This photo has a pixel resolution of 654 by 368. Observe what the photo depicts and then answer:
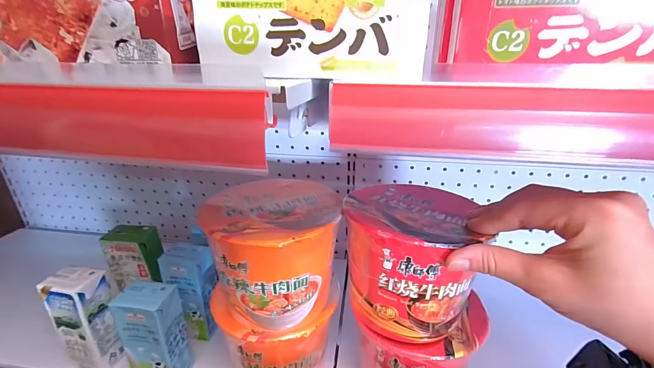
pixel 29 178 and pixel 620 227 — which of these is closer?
pixel 620 227

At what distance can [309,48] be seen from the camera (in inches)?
7.79

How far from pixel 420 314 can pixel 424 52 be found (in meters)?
0.197

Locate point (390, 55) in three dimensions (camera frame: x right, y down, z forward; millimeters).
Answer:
(40, -81, 196)

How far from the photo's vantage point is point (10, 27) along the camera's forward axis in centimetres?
19.0

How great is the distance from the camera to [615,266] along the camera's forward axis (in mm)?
168

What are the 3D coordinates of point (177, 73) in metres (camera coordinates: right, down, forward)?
(-0.096, -0.072, 0.201)

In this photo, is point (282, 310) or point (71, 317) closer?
point (282, 310)

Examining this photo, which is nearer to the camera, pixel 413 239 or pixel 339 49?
pixel 339 49

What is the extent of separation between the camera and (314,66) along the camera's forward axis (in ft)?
0.660

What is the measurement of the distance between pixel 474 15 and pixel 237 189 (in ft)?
0.869

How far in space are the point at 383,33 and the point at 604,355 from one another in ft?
0.833

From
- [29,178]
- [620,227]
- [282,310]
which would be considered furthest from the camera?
[29,178]

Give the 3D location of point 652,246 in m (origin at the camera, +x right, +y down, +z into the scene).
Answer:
(0.173, 0.033, 0.165)

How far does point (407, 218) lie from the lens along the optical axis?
0.266 meters

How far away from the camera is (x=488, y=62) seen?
0.622 ft

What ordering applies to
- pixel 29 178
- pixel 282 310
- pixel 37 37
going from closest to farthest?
pixel 37 37 < pixel 282 310 < pixel 29 178

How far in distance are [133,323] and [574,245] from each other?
37.2cm

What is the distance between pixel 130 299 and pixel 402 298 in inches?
10.34

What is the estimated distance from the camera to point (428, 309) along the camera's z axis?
0.250 meters

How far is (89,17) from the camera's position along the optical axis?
0.186m

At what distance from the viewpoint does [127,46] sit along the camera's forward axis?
19.2cm

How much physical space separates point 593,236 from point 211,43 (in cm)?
25.5
